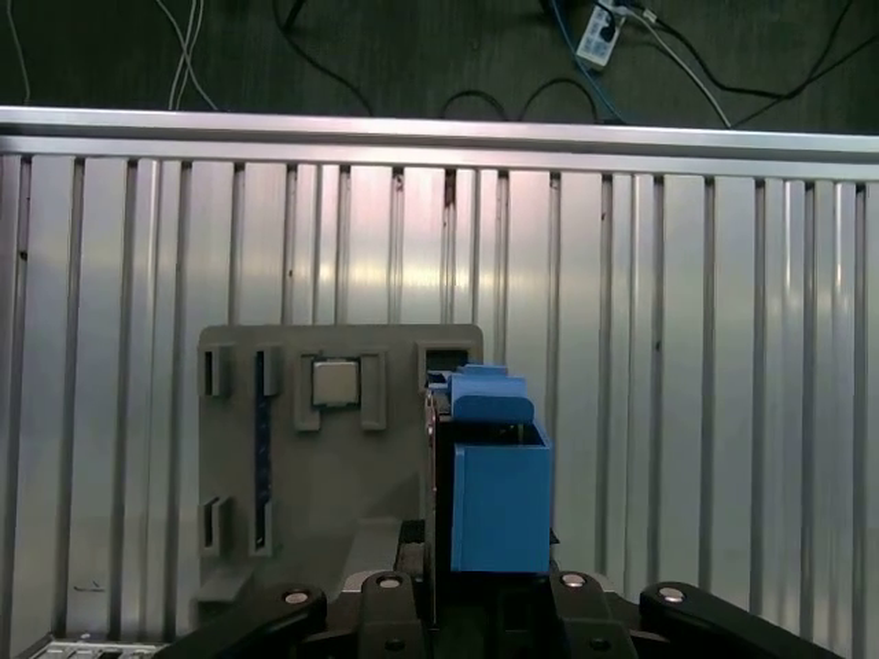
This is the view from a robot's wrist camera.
Question: Do you know how wide the small square silver chip is in metres?
Answer: 0.031

Question: Farther one, the small square silver chip or the disk?
Answer: small square silver chip

